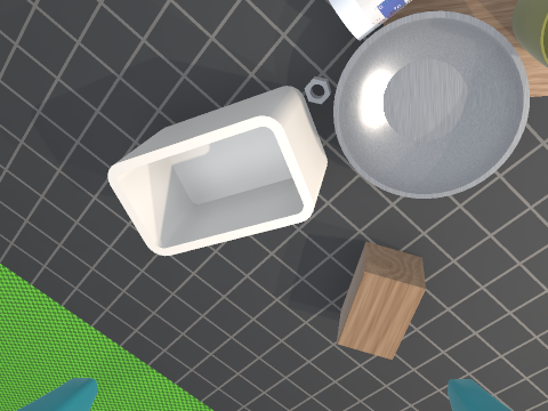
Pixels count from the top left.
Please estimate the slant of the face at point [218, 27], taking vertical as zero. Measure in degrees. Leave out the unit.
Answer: 90
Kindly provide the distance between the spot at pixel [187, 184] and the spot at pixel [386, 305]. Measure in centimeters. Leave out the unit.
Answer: 22.2
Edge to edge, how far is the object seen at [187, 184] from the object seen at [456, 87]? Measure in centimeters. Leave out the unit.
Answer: 2.3
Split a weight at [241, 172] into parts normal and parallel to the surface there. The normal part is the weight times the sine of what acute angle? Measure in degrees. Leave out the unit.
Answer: 90
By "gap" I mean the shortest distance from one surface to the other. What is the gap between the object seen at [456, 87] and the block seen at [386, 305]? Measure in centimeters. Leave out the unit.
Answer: 7.5
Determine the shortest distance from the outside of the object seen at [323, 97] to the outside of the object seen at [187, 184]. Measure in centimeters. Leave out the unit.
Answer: 0.5
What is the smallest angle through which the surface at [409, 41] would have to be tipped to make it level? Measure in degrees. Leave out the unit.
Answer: 33
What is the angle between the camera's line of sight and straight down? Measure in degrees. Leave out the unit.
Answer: 31
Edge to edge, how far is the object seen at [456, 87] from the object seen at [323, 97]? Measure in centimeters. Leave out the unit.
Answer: 1.6
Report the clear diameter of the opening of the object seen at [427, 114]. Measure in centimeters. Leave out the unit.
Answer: 13.6
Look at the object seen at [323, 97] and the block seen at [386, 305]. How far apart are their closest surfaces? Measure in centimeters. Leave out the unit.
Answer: 14.6
